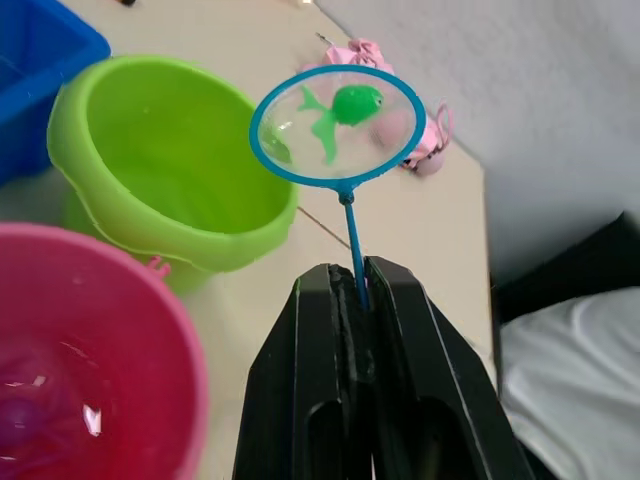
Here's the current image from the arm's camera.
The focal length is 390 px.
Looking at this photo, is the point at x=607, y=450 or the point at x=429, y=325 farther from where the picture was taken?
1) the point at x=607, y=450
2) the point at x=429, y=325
1
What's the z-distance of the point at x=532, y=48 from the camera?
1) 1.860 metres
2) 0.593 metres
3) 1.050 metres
2
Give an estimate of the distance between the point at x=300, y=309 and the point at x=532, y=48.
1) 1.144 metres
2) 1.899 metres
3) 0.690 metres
3
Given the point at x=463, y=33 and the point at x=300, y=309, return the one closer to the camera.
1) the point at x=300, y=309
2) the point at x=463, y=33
1
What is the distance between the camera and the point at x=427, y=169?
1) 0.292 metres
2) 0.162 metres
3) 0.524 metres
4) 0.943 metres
3
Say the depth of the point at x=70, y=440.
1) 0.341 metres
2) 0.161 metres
2
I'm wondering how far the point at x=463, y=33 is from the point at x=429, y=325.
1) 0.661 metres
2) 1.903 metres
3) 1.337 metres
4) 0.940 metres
1
